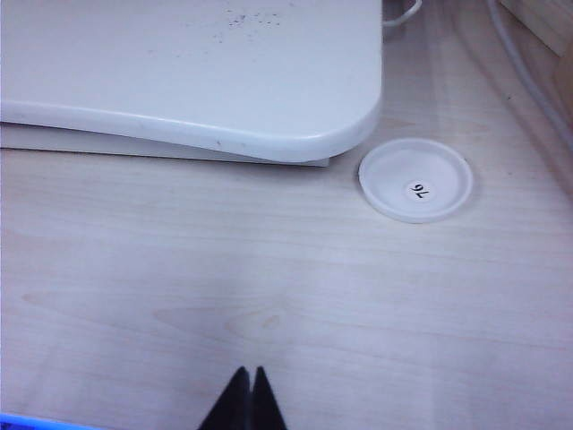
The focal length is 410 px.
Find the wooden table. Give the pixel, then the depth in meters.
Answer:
(269,296), 0.218 meters

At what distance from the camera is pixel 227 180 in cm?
27.3

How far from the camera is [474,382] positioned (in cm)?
18.8

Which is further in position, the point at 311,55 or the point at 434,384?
the point at 311,55

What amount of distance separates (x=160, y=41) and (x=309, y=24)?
104mm

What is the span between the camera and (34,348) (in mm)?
205

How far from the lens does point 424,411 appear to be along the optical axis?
0.18 meters

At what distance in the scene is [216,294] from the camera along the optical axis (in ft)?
0.72

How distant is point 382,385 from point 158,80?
21.4cm

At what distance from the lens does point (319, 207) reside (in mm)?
256

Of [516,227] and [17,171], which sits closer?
[516,227]

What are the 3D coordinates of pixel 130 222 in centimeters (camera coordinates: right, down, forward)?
(-10.0, 0.6, 25.3)

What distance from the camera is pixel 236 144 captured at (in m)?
0.22

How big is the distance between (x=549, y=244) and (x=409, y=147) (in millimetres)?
102

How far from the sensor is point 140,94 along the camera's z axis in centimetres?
24.4

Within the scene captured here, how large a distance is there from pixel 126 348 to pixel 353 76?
195 millimetres

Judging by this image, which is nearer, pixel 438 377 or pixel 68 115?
pixel 438 377

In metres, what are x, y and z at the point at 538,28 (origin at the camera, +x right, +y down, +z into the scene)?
(0.213, -0.160, 0.351)
